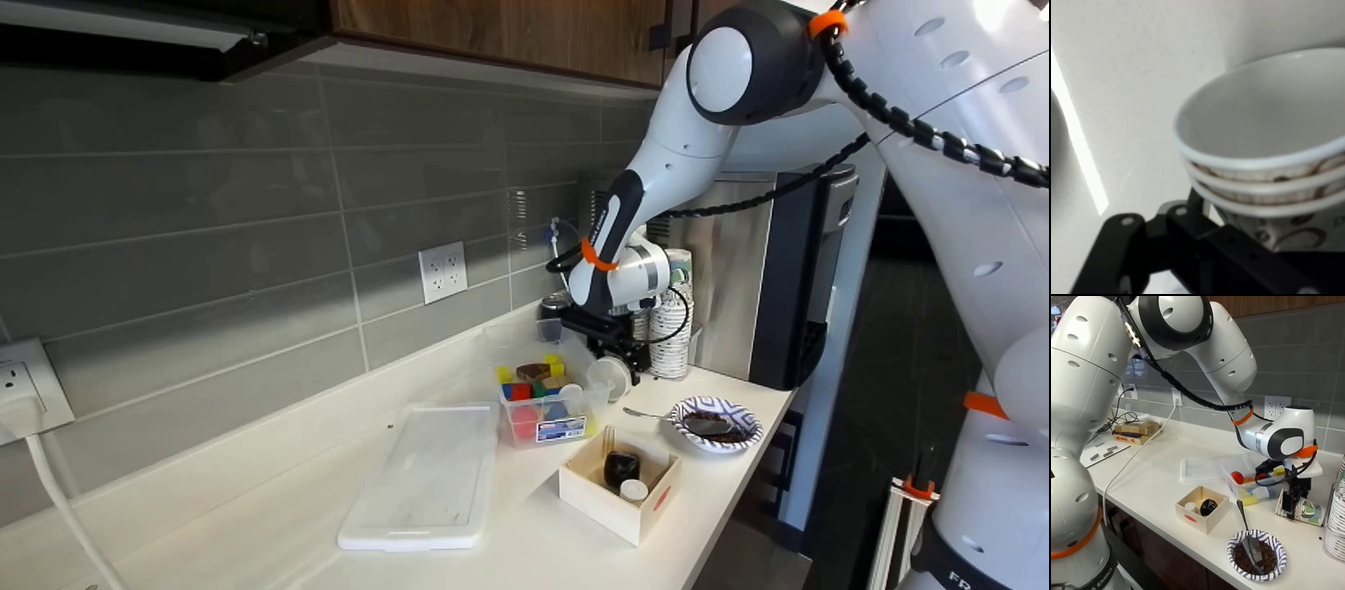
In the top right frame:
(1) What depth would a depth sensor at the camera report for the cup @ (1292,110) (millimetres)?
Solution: 154
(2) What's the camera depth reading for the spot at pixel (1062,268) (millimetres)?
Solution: 236
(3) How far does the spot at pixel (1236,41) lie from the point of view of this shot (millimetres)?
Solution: 152
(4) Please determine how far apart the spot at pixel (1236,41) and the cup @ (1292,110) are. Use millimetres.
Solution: 46
